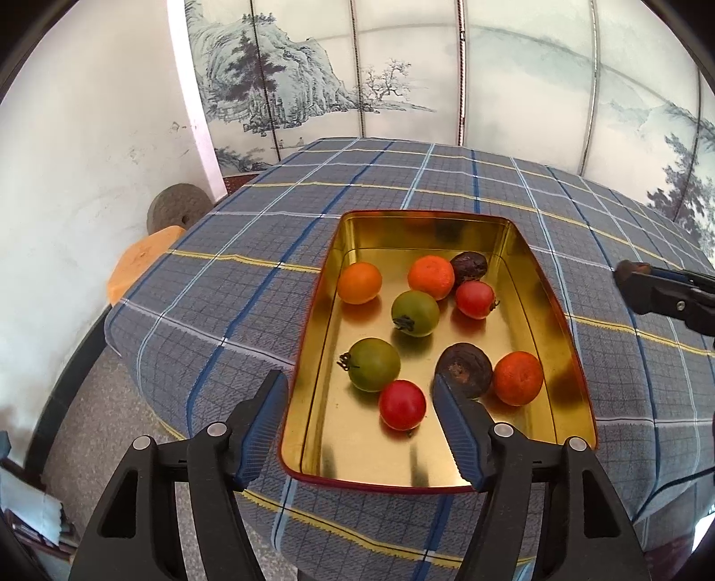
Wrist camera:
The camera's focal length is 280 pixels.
The small red tomato near (403, 404) width?
Answer:
roughly 28 millimetres
In three-dimensional space, how far apart are the small red tomato near (403, 404) and the gold tin tray near (336, 440)?
Answer:
roughly 52 millimetres
